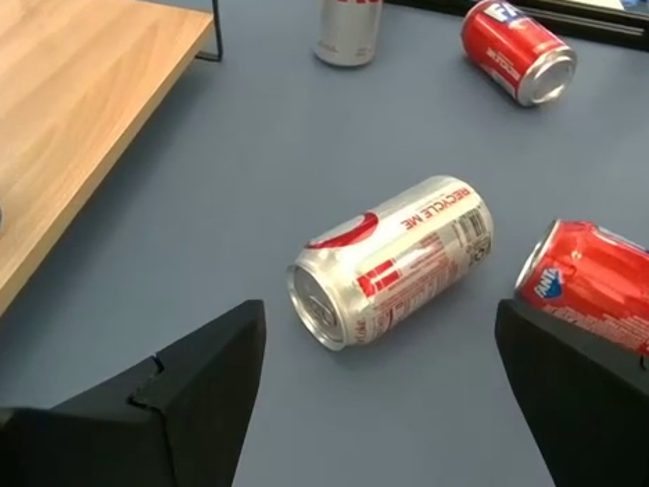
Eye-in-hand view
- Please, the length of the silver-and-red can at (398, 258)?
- approx. 13cm
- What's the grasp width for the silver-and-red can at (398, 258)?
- approx. 6cm
